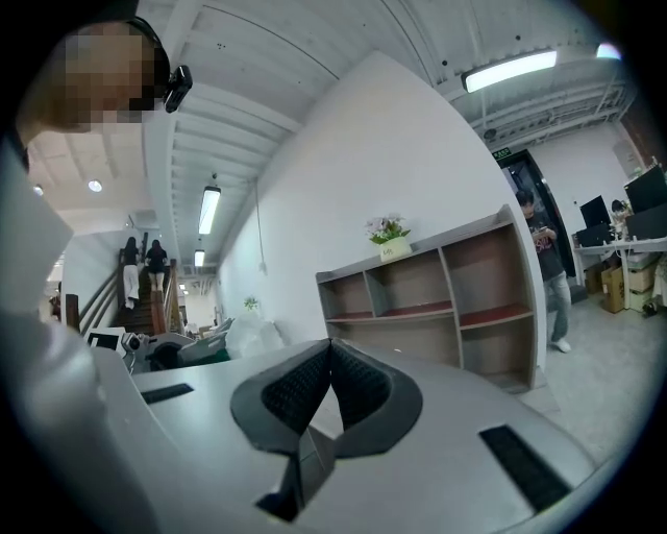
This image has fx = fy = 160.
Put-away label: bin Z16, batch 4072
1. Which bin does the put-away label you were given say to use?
Bin Z16
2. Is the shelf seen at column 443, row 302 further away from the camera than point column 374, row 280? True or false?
False
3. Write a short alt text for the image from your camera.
Fisheye view of a black gripper in a bright office with shelves, a staircase and several people.
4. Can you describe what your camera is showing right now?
I see a fisheye view of a white-walled indoor workspace, with my dark gripper fingers over a grey surface, a shelving unit with a potted plant on it, a staircase with two people on the left, and a person standing by a doorway on the right.
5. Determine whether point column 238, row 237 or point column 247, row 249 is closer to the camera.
Point column 247, row 249
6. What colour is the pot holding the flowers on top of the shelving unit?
The pot is a pale yellow-green colour.
